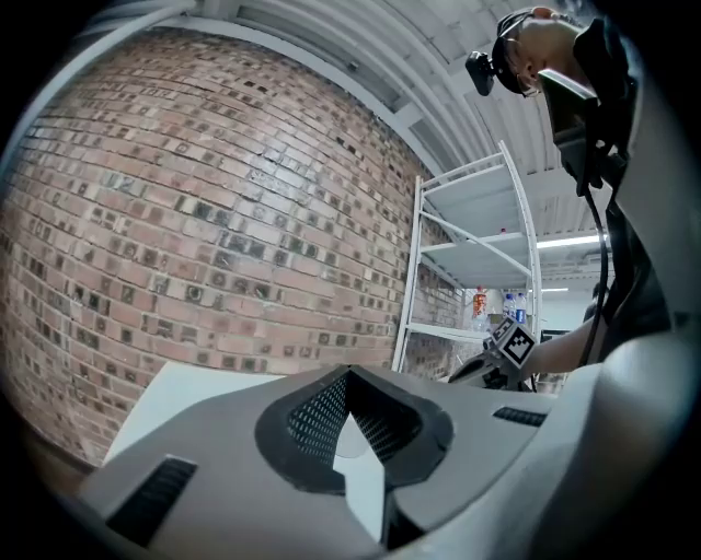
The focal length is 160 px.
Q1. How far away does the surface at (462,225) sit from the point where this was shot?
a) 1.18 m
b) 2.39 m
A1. a

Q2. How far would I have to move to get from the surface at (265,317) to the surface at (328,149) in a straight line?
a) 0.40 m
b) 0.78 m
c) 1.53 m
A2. b

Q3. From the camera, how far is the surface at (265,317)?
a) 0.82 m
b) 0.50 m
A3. b

